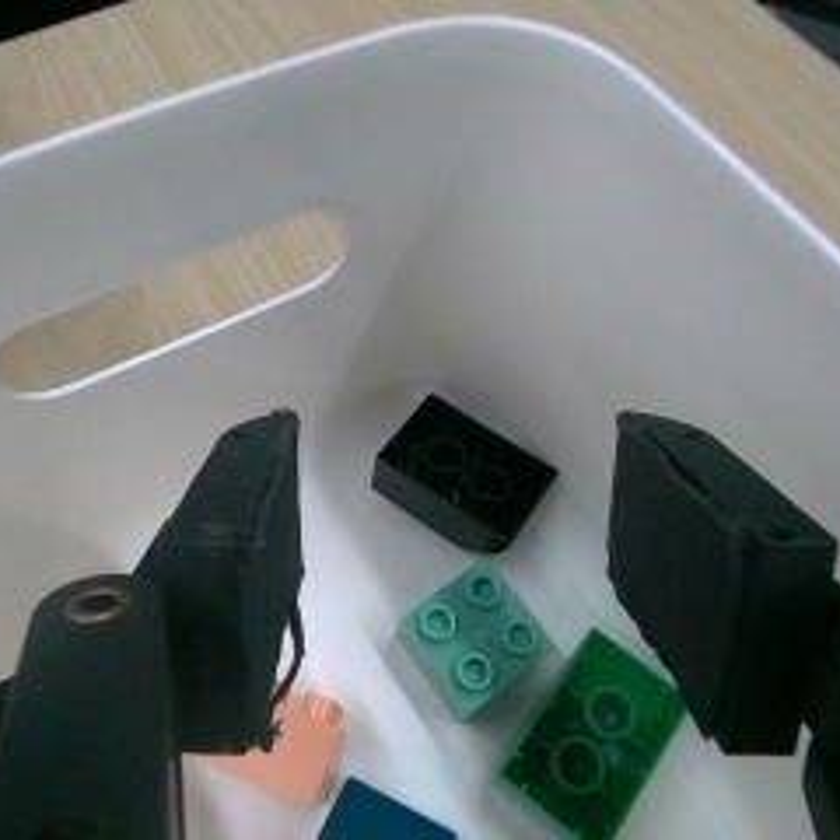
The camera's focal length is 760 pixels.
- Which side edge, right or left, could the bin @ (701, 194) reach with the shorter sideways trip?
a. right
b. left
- a
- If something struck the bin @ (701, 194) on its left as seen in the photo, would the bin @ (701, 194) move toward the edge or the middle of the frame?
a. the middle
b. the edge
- b
